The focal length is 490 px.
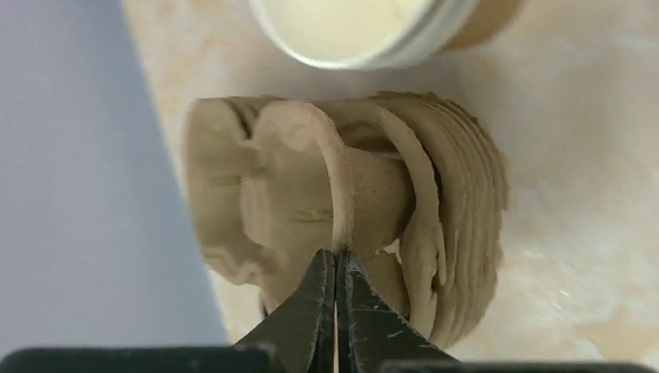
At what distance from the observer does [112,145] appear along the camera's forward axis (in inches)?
18.66

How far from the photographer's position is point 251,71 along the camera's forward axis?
1.194ft

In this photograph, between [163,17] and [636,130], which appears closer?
[636,130]

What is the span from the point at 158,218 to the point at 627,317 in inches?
16.13

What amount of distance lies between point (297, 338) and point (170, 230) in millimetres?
440

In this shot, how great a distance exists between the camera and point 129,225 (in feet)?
1.53

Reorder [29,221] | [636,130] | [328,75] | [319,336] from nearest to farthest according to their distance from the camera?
[319,336] → [636,130] → [328,75] → [29,221]

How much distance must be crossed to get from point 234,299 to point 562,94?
0.31 metres

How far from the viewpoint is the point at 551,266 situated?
25.0 cm

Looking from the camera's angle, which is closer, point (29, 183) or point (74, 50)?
point (29, 183)

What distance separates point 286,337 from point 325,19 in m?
0.16

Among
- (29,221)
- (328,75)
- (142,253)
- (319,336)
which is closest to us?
(319,336)

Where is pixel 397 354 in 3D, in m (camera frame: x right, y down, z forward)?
(0.011, 0.027, 0.076)

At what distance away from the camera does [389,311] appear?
0.315 ft

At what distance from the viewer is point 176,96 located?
42.8 cm

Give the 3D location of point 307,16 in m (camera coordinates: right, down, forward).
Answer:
(-0.009, -0.070, 0.203)

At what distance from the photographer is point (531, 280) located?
258 millimetres

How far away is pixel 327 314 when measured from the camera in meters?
0.10

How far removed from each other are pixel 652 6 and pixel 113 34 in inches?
18.56

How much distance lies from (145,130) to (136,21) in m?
0.11

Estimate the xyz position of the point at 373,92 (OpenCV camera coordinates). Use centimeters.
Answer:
(2.7, -5.8, 30.1)

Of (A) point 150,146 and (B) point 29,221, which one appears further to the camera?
(A) point 150,146

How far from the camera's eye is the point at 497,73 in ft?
0.82
